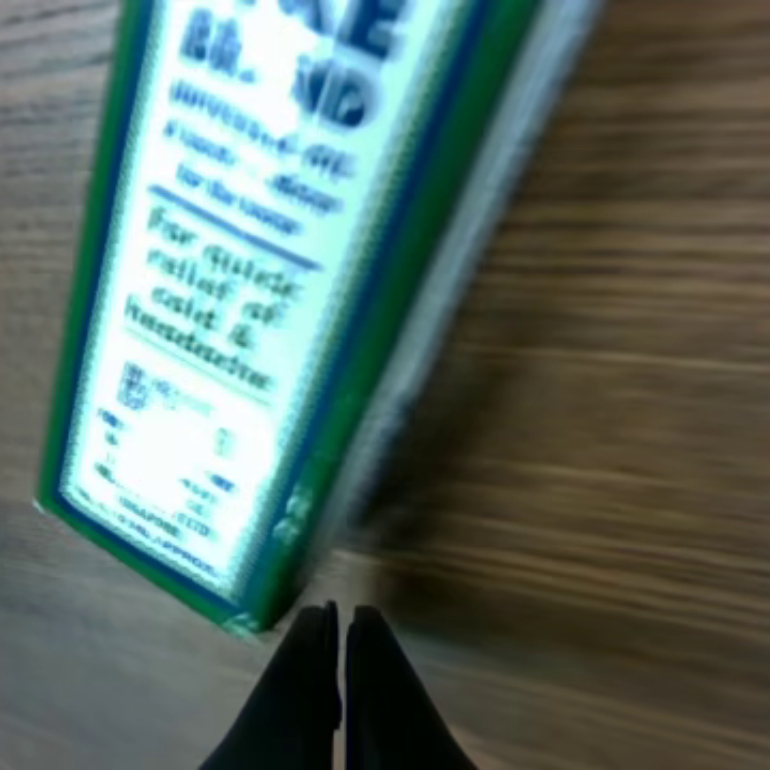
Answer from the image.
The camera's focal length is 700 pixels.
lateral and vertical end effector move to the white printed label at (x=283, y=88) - 0.2in left, then 2.7in up
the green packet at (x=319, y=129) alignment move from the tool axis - 0.1in left, then 2.6in up
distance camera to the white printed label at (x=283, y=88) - 2.2in
